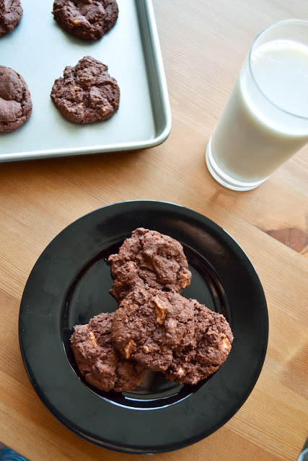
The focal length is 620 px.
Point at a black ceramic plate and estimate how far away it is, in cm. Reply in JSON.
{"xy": [89, 296], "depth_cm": 51.4}
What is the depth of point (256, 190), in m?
0.582
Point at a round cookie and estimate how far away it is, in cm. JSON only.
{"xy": [148, 263], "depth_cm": 50.3}
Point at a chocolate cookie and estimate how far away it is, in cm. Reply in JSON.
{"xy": [153, 326], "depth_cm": 47.8}
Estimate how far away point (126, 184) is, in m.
0.567
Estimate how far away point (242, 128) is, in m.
0.497
